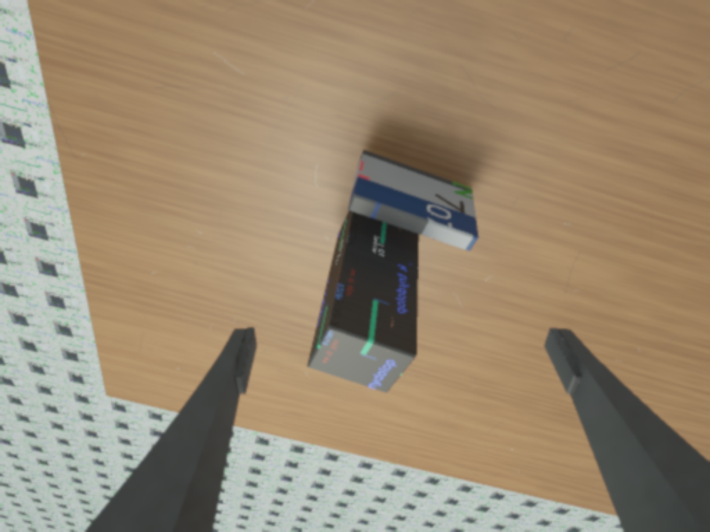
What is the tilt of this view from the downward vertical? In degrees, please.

Approx. 42°

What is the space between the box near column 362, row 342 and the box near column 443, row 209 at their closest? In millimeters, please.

Approx. 17 mm

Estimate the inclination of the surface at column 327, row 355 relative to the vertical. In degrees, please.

Approx. 90°

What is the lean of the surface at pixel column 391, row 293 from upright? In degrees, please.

Approx. 0°

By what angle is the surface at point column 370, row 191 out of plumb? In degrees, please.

Approx. 1°

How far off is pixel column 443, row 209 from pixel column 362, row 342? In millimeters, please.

Approx. 72 mm

